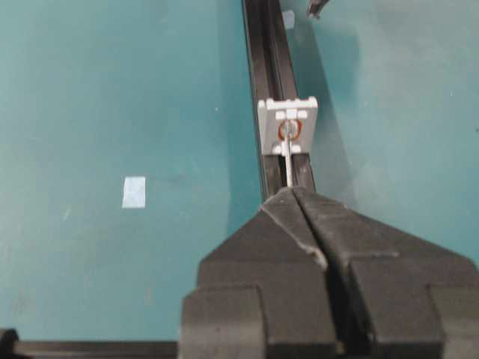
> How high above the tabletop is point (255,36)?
About 1.4 inches.
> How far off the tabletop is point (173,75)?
About 0.0 inches.
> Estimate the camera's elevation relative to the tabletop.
About 7.5 inches.
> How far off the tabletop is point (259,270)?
About 5.0 inches.
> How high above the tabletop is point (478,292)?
About 5.1 inches.
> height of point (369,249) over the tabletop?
About 4.9 inches.
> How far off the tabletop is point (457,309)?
About 5.2 inches.
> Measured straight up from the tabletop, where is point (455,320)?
About 5.2 inches.
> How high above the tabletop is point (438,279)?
About 5.1 inches.
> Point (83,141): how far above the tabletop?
About 0.0 inches.
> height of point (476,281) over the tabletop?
About 5.1 inches.
